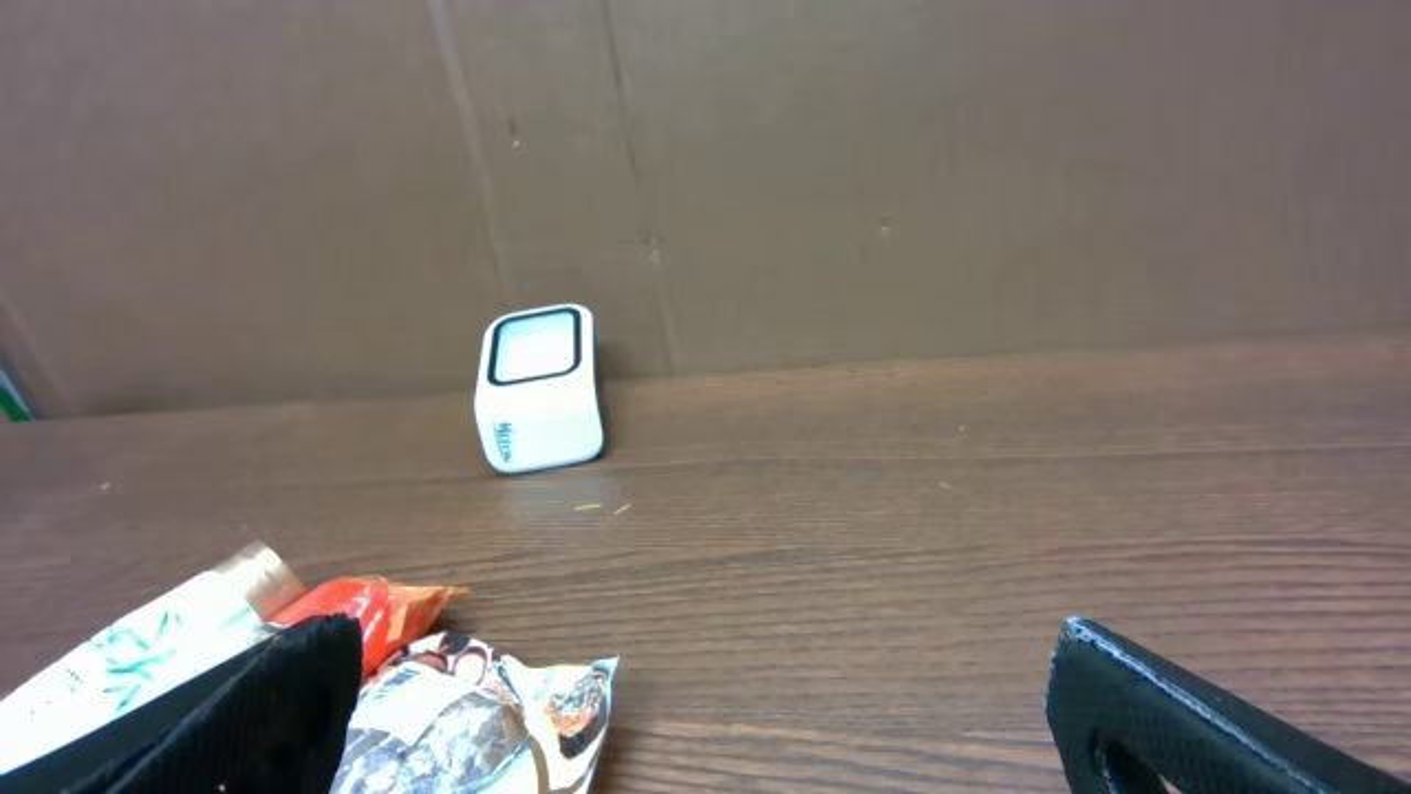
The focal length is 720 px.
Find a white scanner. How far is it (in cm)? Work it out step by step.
Location: (541, 391)
Opposite edges: (475, 396), (597, 382)
Size in pixels = √((597 - 475)² + (396 - 382)²) = 123 px
True size ≈ 9.2 cm
Distance = focal length × true size / size in pixels = 720 × 9.2 / 123 = 53.9 cm
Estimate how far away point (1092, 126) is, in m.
0.516
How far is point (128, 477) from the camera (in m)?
0.648
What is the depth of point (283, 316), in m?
0.722
